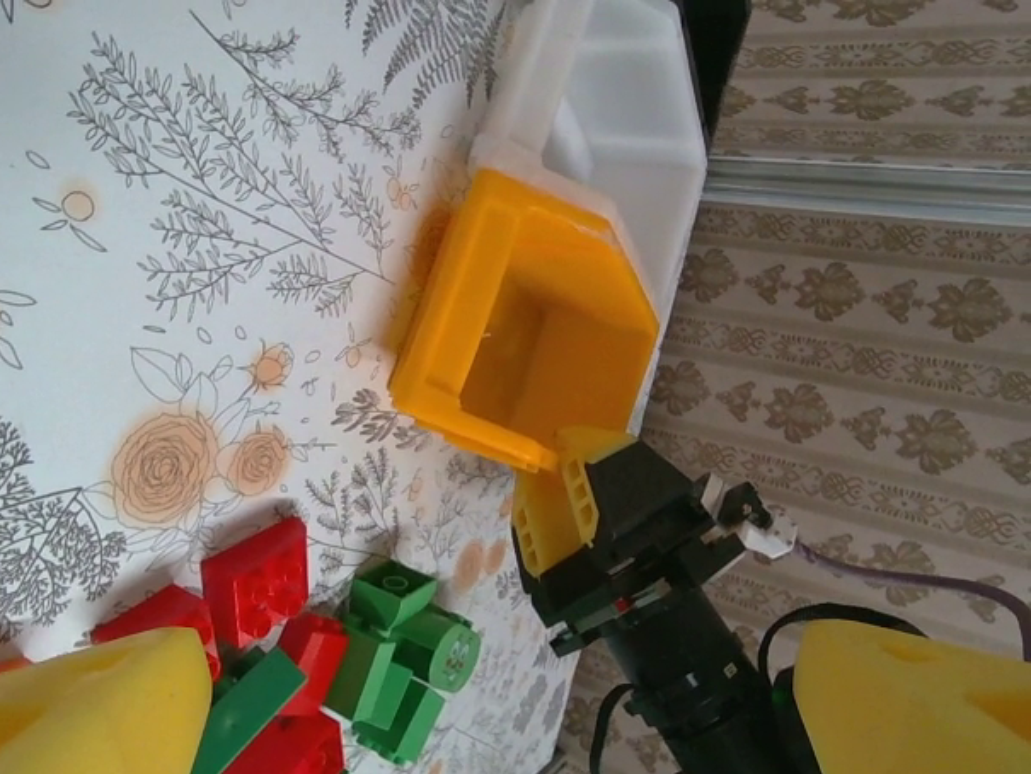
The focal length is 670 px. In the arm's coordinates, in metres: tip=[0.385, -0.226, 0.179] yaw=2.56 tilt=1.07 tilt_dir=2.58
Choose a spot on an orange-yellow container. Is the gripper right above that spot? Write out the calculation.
Orange-yellow container: pixel (532, 333)
Spot straight below the gripper: left of the picture
Error right in the picture ≈ 0.320 m
Error up in the picture ≈ -0.070 m
Picture right, in the arm's axes = (cos(yaw), sin(yaw)) = (cos(2.56), sin(2.56)) = (-0.836, 0.549)
Picture up, in the arm's axes = (-sin(yaw), cos(yaw)) = (-0.549, -0.836)
Move = error right × picture right + error up × picture up = 0.320 × (-0.836, 0.549) + (-0.070) × (-0.549, -0.836) = (-0.229, 0.234) m
Goal = tip + move = (0.385, -0.226) + (-0.229, 0.234) = (0.156, 0.008) m
Length of the move = √((-0.229)² + 0.234²) = 0.327 m
Lined up (within 0.02 m)? 0.327 ≥ 0.02, so no
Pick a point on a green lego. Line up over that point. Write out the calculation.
Green lego: pixel (401, 745)
Spot straight below the gripper: left of the picture
Error right in the picture ≈ 0.129 m
Error up in the picture ≈ -0.243 m
Picture right, in the arm's axes = (cos(yaw), sin(yaw)) = (cos(2.56), sin(2.56)) = (-0.836, 0.549)
Picture up, in the arm's axes = (-sin(yaw), cos(yaw)) = (-0.549, -0.836)
Move = error right × picture right + error up × picture up = 0.129 × (-0.836, 0.549) + (-0.243) × (-0.549, -0.836) = (0.026, 0.274) m
Goal = tip + move = (0.385, -0.226) + (0.026, 0.274) = (0.411, 0.048) m
Length of the move = √(0.026² + 0.274²) = 0.275 m
Lined up before moving (within 0.02 m)? 0.275 ≥ 0.02, so no
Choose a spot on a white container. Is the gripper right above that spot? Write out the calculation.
White container: pixel (593, 109)
Spot straight below the gripper: left of the picture
Error right in the picture ≈ 0.379 m
Error up in the picture ≈ 0.066 m
Picture right, in the arm's axes = (cos(yaw), sin(yaw)) = (cos(2.56), sin(2.56)) = (-0.836, 0.549)
Picture up, in the arm's axes = (-sin(yaw), cos(yaw)) = (-0.549, -0.836)
Move = error right × picture right + error up × picture up = 0.379 × (-0.836, 0.549) + 0.066 × (-0.549, -0.836) = (-0.353, 0.153) m
Goal = tip + move = (0.385, -0.226) + (-0.353, 0.153) = (0.032, -0.073) m
Length of the move = √((-0.353)² + 0.153²) = 0.385 m
Lined up (within 0.02 m)? 0.385 ≥ 0.02, so no
